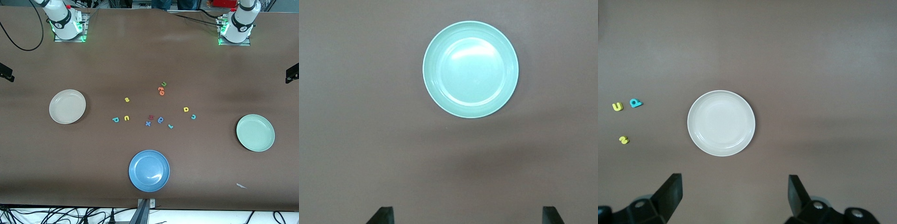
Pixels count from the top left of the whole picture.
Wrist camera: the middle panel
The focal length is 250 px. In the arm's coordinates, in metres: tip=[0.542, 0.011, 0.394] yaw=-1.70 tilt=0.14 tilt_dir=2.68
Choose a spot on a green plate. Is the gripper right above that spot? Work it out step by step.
Green plate: at (470, 69)
Going straight down, the gripper lands at: (488, 106)
Offset right in the picture ≈ -0.036 m
Offset up in the picture ≈ 0.080 m
Picture right, in the arm's axes = (cos(yaw), sin(yaw)) = (cos(-1.70), sin(-1.70)) = (-0.129, -0.992)
Picture up, in the arm's axes = (-sin(yaw), cos(yaw)) = (0.992, -0.129)
Move = offset right × picture right + offset up × picture up = -0.036 × (-0.129, -0.992) + 0.080 × (0.992, -0.129) = (0.084, 0.025) m
Target = tip + move = (0.542, 0.011) + (0.084, 0.025) = (0.626, 0.036) m
Distance to move = √(0.084² + 0.025²) = 0.088 m
Lined up (within 0.02 m)? 0.088 ≥ 0.02, so no
